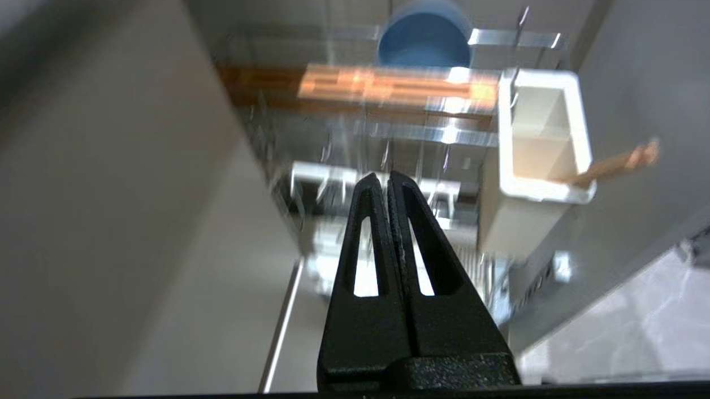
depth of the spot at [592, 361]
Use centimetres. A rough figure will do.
Looking through the camera, the spot at [592, 361] is about 75 centimetres away.
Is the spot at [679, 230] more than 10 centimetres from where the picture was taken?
yes
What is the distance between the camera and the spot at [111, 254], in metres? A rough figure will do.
The z-distance from the camera to the spot at [111, 254] is 0.18 metres.
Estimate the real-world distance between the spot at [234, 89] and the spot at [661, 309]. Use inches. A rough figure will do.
The distance from the spot at [234, 89] to the spot at [661, 309] is 37 inches.
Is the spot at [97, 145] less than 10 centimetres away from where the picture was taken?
no
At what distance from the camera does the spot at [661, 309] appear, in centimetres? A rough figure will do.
The spot at [661, 309] sits 78 centimetres from the camera.
